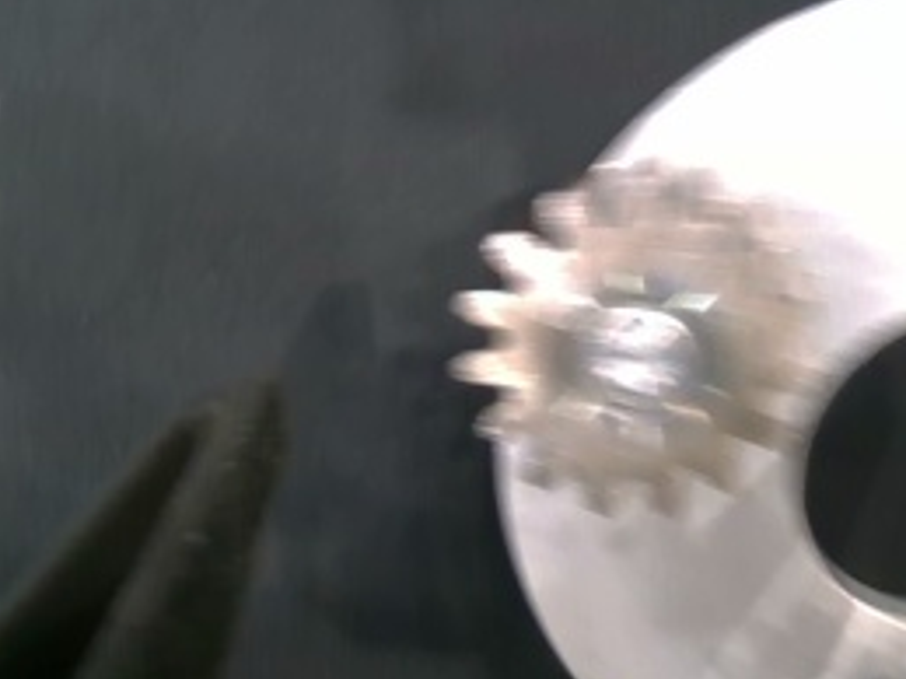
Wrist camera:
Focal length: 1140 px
Query: How wide does the hand have to open to take the smaller gear at column 641, row 320, in cm? Round it. Digits only.
Result: 4
Query: How much distance separates the camera from the smaller gear at column 641, row 320, in cm? Round it. Digits only.
Result: 15
